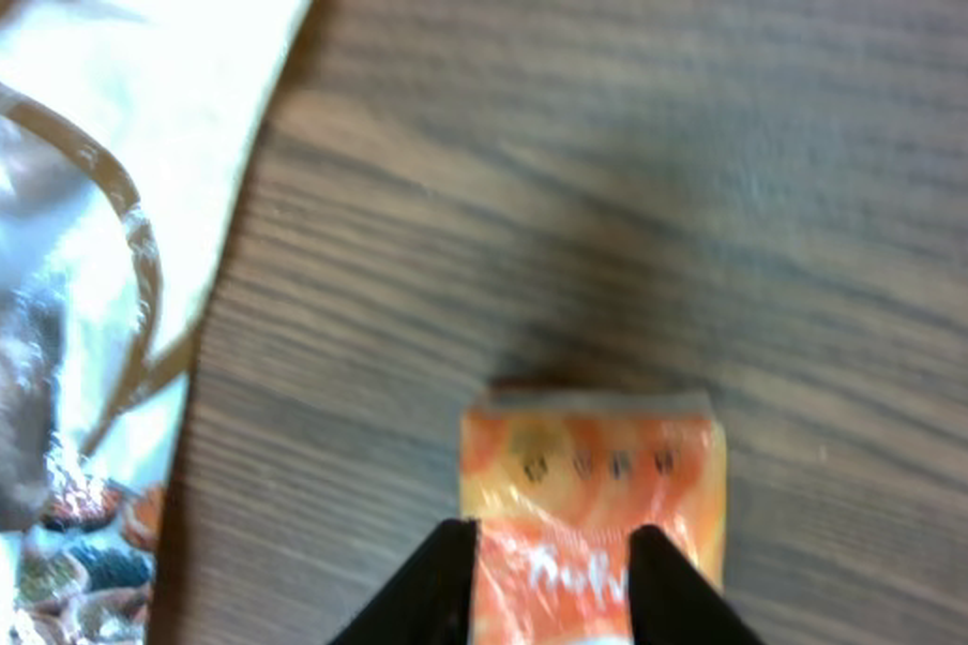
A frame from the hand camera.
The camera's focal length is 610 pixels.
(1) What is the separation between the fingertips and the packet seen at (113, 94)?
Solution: about 12.4cm
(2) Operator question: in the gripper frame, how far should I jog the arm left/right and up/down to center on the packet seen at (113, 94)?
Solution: 8.9cm to the left and 6.5cm up
